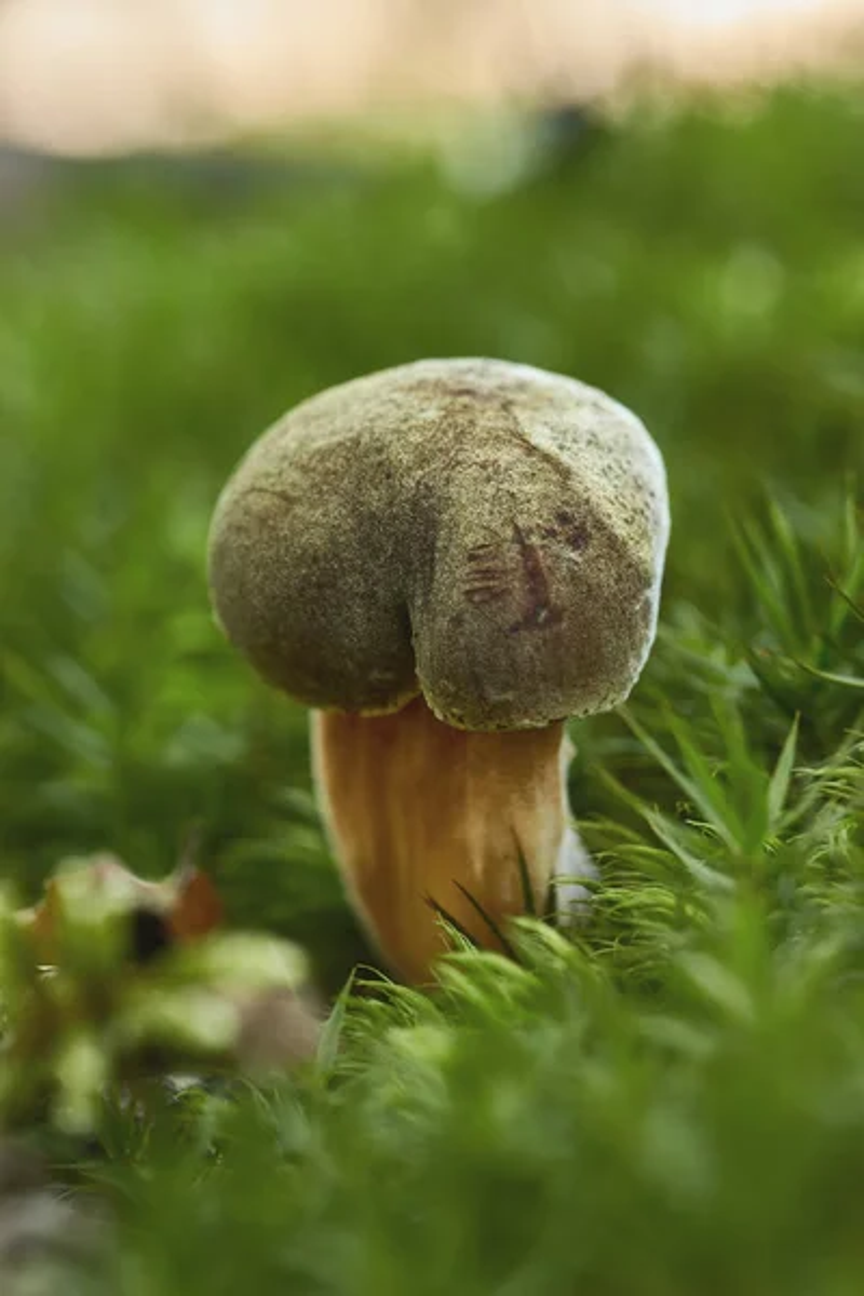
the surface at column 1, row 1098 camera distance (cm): 16.8
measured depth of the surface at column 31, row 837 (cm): 24.0
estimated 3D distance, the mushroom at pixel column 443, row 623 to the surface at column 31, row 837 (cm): 8.1
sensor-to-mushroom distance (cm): 18.0
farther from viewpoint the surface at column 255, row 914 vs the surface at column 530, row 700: surface at column 255, row 914
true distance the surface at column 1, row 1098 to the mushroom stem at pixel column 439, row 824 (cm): 5.3
